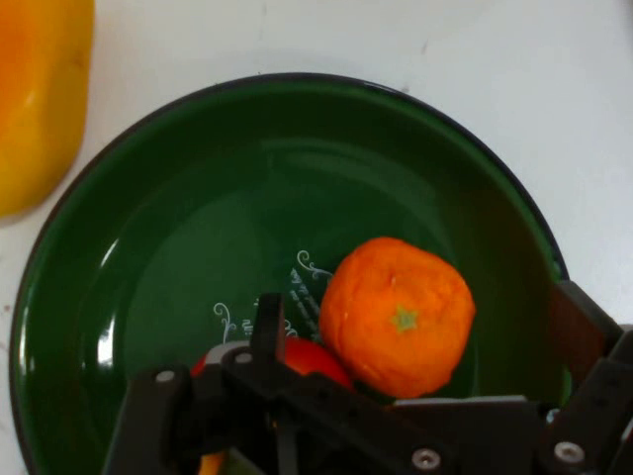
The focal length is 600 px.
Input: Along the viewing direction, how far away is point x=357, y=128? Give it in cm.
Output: It's about 26.2 centimeters away.
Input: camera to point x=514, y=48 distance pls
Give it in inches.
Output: Roughly 11.1 inches.
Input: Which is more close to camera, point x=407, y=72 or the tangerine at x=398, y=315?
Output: Looks like the tangerine at x=398, y=315.
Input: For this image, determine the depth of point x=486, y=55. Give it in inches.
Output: About 11.1 inches from the camera.
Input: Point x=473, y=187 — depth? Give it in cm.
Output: It's about 25.6 centimeters away.
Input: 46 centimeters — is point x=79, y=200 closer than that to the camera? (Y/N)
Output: Y
